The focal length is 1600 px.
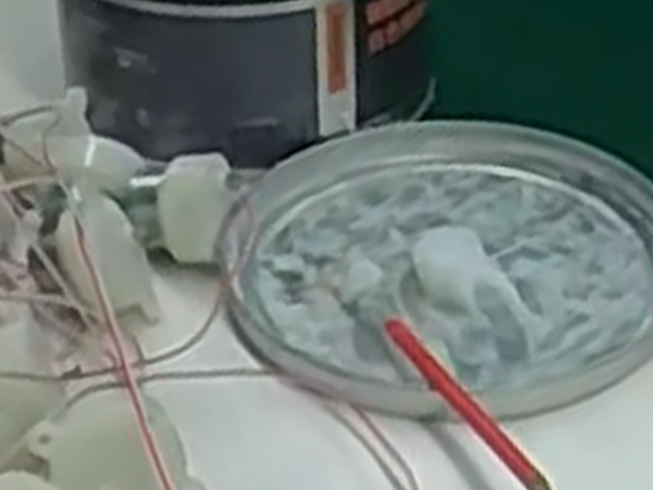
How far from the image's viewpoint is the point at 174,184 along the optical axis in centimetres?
46.1

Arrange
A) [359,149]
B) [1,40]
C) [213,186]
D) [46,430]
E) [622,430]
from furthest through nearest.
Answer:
[1,40] > [359,149] > [213,186] > [622,430] > [46,430]

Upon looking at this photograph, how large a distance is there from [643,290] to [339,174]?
0.104 meters

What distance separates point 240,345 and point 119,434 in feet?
0.240

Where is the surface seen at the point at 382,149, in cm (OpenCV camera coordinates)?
(1.8, -3.1, 51.4)

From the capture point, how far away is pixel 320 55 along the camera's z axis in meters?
0.492

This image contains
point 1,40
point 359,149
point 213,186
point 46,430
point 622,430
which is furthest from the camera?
point 1,40

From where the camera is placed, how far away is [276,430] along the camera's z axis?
41.0 cm

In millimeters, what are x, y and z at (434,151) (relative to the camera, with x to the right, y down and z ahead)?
(35, -30, 515)

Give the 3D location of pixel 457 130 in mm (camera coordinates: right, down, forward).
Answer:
(42, -37, 516)

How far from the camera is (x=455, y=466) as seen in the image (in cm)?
40.3

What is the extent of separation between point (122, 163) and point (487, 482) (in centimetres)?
15.1

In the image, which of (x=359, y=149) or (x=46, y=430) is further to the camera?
(x=359, y=149)

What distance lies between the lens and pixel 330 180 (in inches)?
19.83

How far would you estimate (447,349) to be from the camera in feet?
1.447

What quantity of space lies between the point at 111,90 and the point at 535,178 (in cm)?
13.7

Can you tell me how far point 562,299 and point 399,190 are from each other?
71mm

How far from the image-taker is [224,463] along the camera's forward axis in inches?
15.64

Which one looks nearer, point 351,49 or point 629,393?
point 629,393

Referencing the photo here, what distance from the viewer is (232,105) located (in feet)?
1.627

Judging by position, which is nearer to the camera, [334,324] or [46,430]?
[46,430]

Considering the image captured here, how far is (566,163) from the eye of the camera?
504mm

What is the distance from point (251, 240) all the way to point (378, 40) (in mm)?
78
